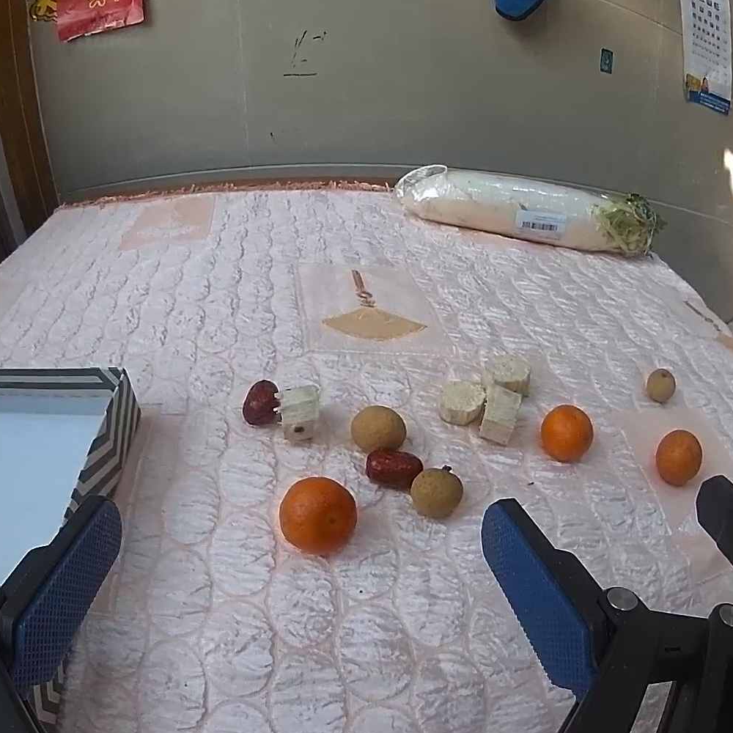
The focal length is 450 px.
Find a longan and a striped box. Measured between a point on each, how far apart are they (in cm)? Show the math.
Longan: at (436, 491), depth ≈ 19.6 cm
Striped box: at (121, 418), depth ≈ 22.8 cm
Gap in the image plane ≈ 16.1 cm
Depth gap = 22.8 - 19.6 = 3.2 cm
Total distance = √(gap in the image plane² + depth gap²) = √(16.1² + 3.2²) = 16.4 cm
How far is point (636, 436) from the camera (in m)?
0.235
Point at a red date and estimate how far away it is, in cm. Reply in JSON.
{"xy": [393, 469], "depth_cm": 21.3}
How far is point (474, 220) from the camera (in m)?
0.442
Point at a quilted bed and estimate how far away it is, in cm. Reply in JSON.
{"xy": [234, 638], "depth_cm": 16.2}
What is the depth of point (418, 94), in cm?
61.0
